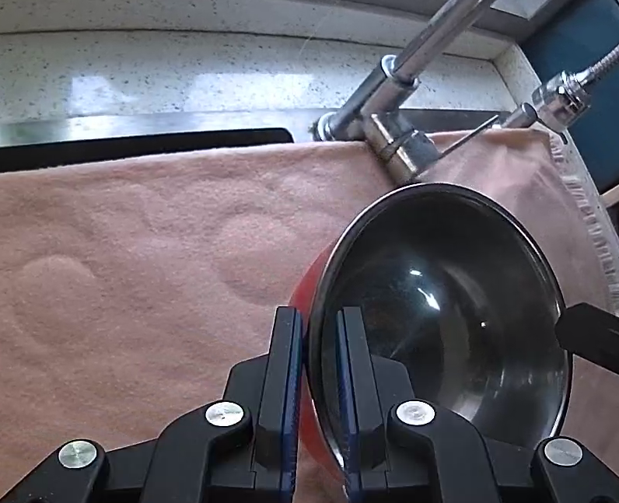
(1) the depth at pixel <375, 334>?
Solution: Maybe 170 millimeters.
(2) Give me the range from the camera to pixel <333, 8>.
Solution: I'd estimate 438 millimeters.
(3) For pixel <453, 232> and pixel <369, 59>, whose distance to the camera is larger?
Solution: Pixel <369, 59>, it's more distant.
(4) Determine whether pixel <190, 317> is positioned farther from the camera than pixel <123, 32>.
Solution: no
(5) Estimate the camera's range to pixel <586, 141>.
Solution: 564 millimeters from the camera.
